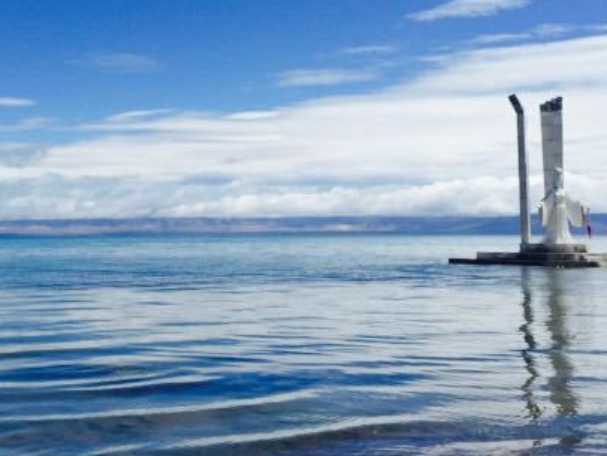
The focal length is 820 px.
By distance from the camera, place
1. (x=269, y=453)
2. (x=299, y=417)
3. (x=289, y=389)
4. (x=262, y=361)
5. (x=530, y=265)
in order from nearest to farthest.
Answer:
(x=269, y=453) < (x=299, y=417) < (x=289, y=389) < (x=262, y=361) < (x=530, y=265)

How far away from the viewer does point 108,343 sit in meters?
22.5

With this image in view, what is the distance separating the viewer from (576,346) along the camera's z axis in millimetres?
22211

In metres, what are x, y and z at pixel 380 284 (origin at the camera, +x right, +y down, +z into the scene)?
(4.52, 3.41, 52.10)

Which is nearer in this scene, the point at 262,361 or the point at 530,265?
the point at 262,361

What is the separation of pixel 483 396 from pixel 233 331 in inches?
487

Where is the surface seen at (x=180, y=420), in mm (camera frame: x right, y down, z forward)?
(-1862, 2866, 12496)

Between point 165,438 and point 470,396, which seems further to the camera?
point 470,396

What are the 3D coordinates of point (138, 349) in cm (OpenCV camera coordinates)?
(-427, 313, 2124)

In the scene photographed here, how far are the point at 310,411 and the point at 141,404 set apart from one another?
9.18ft

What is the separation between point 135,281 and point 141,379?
38715 millimetres

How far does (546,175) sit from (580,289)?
22.7 metres

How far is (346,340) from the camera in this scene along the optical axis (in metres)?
23.5

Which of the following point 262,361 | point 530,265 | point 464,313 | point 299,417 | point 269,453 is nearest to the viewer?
point 269,453

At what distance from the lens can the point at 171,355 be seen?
20062 mm

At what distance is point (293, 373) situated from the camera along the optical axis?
17379 mm

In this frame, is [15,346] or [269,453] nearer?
[269,453]

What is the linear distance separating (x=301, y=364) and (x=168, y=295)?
2474 cm

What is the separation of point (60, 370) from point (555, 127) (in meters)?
56.9

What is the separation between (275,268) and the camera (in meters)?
74.1

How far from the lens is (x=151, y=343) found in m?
22.5

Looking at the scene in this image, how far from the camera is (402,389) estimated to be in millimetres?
15342

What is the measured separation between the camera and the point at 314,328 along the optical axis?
26.9 m
